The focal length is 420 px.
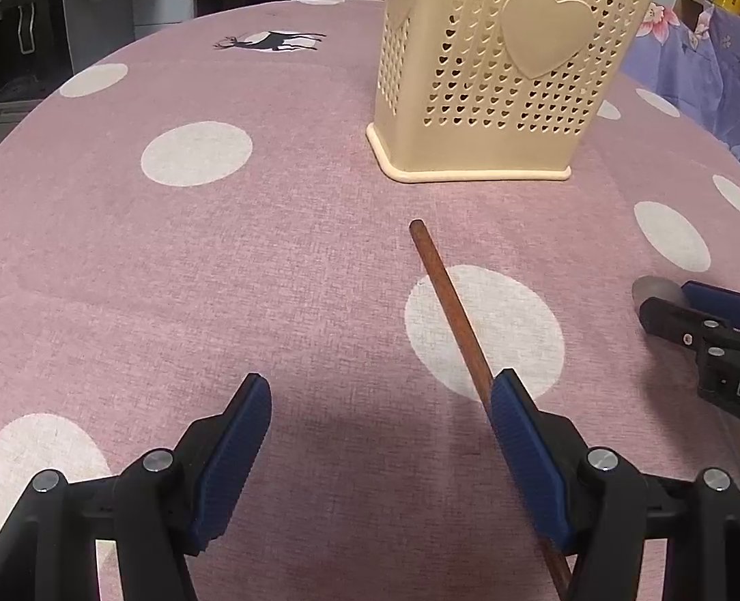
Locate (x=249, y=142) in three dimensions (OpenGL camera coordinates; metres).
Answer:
(-0.074, 0.095, -0.233)

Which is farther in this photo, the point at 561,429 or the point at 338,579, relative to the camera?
the point at 338,579

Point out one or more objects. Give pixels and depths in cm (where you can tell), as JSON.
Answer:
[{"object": "water dispenser", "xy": [12, 10]}, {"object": "round table", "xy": [108, 249], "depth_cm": 17.3}, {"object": "cream perforated utensil holder", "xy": [497, 51], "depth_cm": 16.8}]

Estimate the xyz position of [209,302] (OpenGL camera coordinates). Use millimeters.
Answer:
(-66, -2, -163)

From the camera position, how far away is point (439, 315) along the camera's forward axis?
0.173 meters

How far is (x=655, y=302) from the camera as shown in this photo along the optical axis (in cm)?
16.9

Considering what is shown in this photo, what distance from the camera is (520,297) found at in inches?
7.20

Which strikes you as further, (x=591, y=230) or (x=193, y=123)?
(x=193, y=123)

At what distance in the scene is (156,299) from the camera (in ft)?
0.527

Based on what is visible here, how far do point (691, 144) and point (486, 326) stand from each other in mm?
406

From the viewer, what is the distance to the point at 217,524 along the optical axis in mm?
66

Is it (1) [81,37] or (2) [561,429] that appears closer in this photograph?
(2) [561,429]

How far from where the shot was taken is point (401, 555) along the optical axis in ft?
0.376

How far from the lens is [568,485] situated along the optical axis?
67mm

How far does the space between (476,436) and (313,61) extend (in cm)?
32.3

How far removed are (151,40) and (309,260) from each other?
0.366 m

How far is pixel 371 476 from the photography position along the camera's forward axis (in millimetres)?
130

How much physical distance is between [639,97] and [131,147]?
1.816ft
